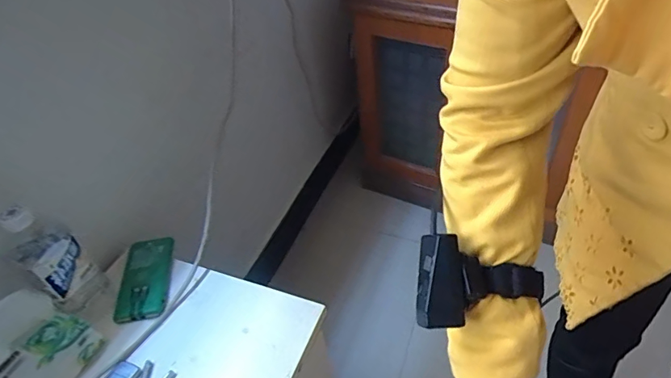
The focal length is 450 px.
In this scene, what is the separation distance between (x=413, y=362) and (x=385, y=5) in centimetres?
80.4

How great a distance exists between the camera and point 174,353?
0.615 meters

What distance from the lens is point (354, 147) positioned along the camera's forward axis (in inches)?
60.23

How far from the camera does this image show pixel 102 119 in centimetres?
65.0

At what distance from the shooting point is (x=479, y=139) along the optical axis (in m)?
0.342

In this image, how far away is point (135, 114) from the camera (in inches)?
28.47

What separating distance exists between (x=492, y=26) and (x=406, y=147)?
1042 mm

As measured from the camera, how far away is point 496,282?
35.0 centimetres

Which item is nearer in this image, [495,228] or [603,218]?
[495,228]

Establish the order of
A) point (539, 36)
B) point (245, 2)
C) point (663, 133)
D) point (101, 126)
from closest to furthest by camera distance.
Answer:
point (539, 36) → point (663, 133) → point (101, 126) → point (245, 2)

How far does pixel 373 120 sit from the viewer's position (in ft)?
4.378

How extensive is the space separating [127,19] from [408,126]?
0.829m

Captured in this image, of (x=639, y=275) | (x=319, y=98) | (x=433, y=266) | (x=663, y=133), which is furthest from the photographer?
(x=319, y=98)

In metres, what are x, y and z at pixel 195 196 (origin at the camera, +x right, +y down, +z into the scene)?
(-0.283, 0.015, 0.942)

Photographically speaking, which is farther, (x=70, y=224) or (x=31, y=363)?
(x=70, y=224)

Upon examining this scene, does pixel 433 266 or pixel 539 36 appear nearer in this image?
pixel 539 36

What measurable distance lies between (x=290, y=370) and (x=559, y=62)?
47.3 centimetres

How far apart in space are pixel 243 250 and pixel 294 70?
0.443 meters

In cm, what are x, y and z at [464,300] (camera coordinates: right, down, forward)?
(9.7, 8.4, 33.7)

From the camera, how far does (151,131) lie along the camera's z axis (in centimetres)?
78.6

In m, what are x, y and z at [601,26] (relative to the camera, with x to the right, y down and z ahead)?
(0.122, -0.074, 0.198)

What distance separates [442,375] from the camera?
40.79 inches

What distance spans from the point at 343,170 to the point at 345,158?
4.5 centimetres
